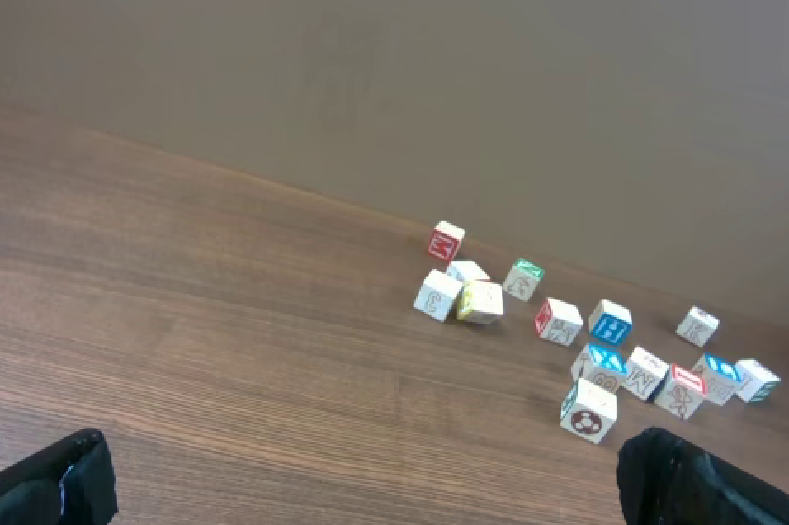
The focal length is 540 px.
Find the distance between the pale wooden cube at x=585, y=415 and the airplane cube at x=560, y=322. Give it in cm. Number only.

11.6

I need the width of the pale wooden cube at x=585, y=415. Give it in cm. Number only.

3.7

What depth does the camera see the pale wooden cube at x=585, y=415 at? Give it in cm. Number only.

39.1

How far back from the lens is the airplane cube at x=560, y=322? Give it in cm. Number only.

49.1

